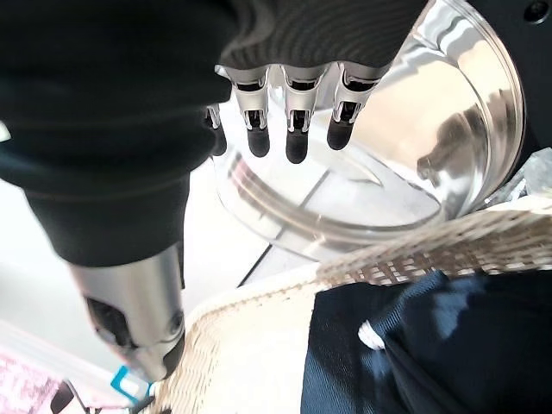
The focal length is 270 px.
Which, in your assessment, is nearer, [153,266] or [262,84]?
[153,266]

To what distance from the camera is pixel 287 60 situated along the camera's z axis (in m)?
0.076

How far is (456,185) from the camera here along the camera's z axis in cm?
27.7

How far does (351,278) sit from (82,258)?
21.3cm

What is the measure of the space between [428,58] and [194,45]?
0.933ft

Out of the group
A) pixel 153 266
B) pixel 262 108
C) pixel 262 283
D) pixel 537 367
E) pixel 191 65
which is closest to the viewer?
pixel 191 65

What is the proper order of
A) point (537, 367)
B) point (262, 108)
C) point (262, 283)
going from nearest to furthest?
point (537, 367) → point (262, 108) → point (262, 283)

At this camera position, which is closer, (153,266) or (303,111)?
(153,266)

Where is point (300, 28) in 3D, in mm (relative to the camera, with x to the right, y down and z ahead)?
(9, -45, 65)

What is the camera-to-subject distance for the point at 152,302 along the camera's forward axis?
0.249ft

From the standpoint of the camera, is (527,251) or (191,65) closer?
(191,65)

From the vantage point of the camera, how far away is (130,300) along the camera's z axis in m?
0.072

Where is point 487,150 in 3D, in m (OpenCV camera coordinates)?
(0.202, -0.063, 0.245)

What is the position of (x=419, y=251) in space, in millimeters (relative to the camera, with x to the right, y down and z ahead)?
(114, 23, 198)

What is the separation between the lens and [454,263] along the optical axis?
19.3 centimetres

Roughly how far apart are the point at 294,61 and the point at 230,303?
294 mm

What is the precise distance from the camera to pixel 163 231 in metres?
0.066

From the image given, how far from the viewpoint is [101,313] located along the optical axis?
0.074 meters

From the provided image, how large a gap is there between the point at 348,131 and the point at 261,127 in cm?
5.3

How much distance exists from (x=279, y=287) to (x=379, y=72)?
8.34 inches

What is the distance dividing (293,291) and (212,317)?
0.145 metres

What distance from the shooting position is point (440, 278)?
5.69 inches

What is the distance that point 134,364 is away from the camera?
0.087m
